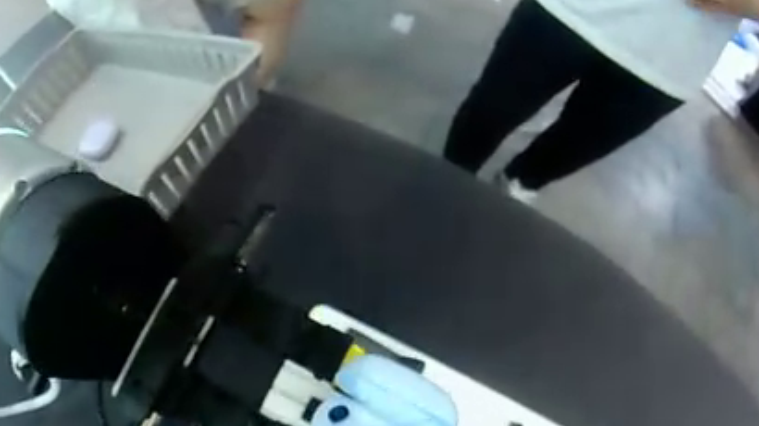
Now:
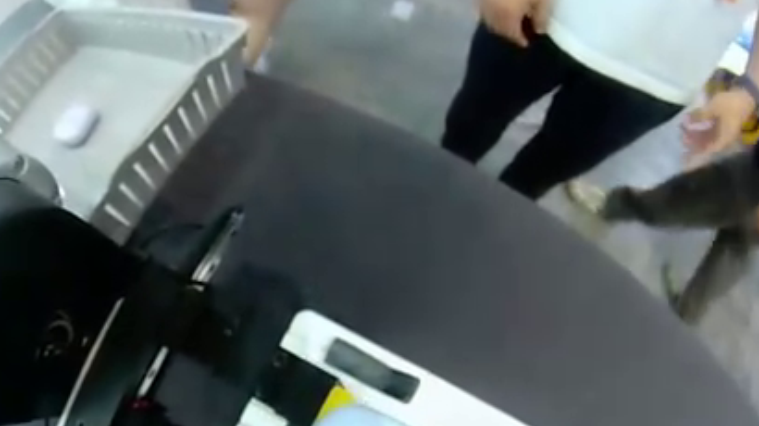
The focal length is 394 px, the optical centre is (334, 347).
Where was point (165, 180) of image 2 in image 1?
[188, 190]
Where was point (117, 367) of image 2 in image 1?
[169, 337]
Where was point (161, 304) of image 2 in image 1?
[207, 284]
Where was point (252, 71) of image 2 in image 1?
[265, 89]
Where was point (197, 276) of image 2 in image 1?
[239, 259]
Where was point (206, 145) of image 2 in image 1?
[223, 159]
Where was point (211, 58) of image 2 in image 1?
[229, 78]
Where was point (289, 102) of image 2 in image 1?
[301, 119]
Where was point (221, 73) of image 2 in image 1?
[237, 92]
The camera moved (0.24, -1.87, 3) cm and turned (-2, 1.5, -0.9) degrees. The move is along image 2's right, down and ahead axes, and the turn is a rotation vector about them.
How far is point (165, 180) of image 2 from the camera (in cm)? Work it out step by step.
In image 1: (188, 190)
Lens distortion: too large to triangulate
Depth: about 30.6 cm
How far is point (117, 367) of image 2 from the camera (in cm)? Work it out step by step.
In image 1: (169, 337)
Lens distortion: too large to triangulate
Depth: about 11.3 cm
